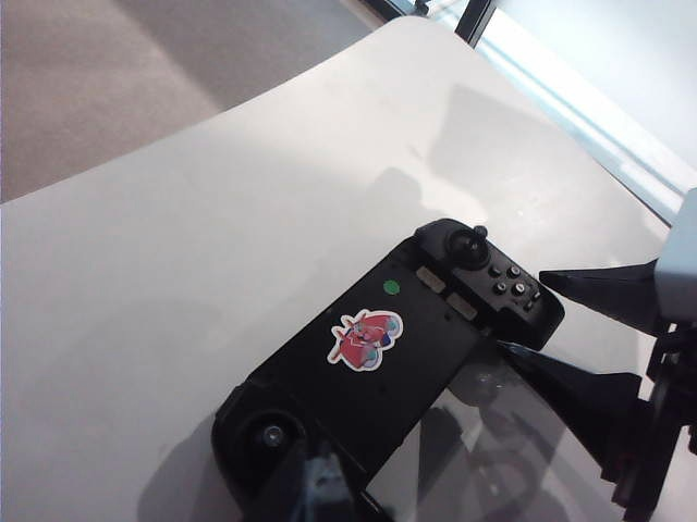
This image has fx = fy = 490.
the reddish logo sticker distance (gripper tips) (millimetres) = 191
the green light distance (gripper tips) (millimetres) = 214
